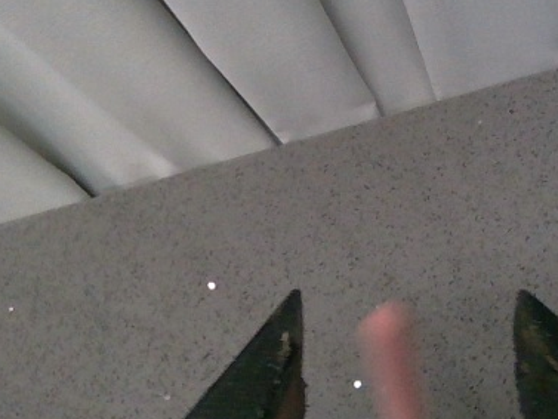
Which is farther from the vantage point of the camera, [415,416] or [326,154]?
[326,154]

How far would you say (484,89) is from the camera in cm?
39.3

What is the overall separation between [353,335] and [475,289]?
77 mm

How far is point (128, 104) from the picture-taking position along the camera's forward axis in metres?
0.422

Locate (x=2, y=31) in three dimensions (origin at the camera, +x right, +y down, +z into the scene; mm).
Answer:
(-170, -110, 378)

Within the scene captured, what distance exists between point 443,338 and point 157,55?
0.802 feet

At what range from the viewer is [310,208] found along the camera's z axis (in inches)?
16.31

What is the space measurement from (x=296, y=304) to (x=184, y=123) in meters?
0.357

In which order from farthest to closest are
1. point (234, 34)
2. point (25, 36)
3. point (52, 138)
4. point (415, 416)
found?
point (52, 138), point (25, 36), point (234, 34), point (415, 416)

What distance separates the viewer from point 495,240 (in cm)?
33.8

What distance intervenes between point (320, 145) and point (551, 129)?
164 mm

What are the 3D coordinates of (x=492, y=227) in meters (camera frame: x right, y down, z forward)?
(0.128, 0.011, 0.343)

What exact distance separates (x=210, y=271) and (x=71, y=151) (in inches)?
6.78

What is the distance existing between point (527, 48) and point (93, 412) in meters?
0.374

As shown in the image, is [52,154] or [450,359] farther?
[52,154]

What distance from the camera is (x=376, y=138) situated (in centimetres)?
41.7

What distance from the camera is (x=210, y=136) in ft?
1.476

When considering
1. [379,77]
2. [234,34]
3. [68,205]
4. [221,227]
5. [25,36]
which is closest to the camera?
[234,34]

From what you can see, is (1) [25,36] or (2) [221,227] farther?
(2) [221,227]

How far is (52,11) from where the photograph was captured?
1.145ft

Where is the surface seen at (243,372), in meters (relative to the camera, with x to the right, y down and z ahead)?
(-0.004, 0.021, 0.079)

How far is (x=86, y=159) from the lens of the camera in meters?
0.511

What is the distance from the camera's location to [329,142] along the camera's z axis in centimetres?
43.5
